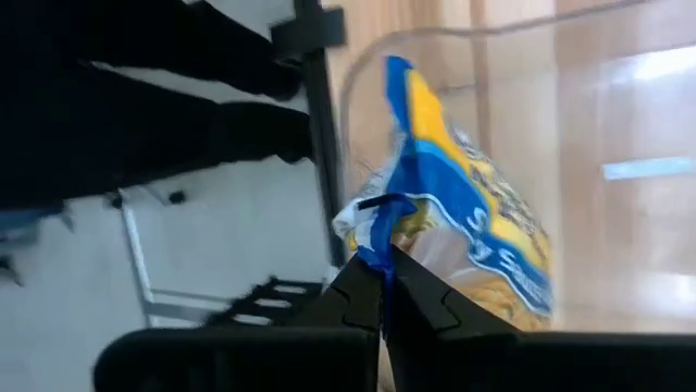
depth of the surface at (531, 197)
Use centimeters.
The estimated depth of the surface at (531, 197) from the camera is 22 centimeters.
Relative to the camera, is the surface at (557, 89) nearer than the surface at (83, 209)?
Yes
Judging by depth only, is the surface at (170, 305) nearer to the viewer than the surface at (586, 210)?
No
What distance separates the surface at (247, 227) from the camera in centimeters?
The picture puts the surface at (247, 227) at a depth of 138 centimeters.
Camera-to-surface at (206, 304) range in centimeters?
Relative to the camera, the surface at (206, 304) sits at a depth of 158 centimeters.
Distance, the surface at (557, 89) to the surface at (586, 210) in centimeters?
The direct distance between the surface at (557, 89) and the surface at (586, 210) works out to 7 centimeters.
